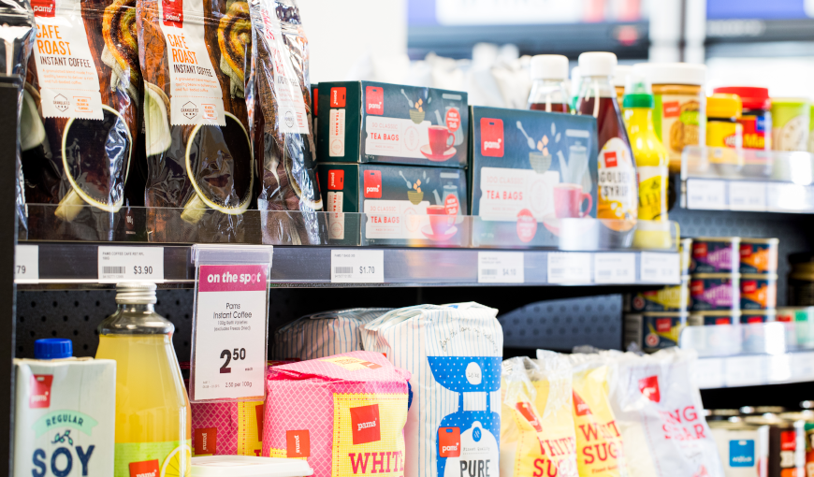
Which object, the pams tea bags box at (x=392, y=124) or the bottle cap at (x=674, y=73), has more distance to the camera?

The bottle cap

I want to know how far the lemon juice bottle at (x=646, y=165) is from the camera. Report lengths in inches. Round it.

50 inches

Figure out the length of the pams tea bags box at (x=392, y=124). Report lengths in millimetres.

142 millimetres

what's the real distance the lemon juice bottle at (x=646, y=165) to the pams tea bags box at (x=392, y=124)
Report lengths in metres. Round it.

0.33 metres

